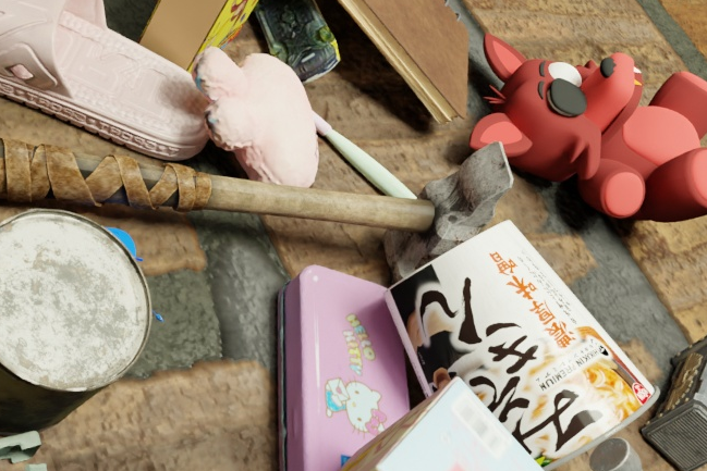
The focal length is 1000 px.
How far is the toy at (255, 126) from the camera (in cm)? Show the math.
Edges: (260, 52), (261, 181)
Actual size ≈ 8.4 cm
Size in the image = √((261 − 260)² + (181 − 52)²) = 129 px
Depth = focal length × actual size ÷ size in the image = 1000 × 8.4 ÷ 129 = 65.1 cm
